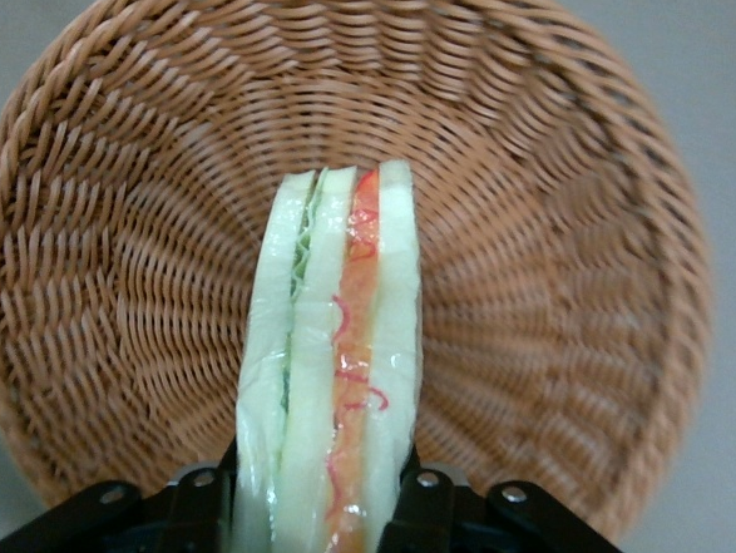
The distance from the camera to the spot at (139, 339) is 24.1 centimetres.
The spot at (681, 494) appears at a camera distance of 25.0 centimetres.
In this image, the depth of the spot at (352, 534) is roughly 11.4 centimetres.
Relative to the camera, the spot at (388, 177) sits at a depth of 15.2 centimetres.
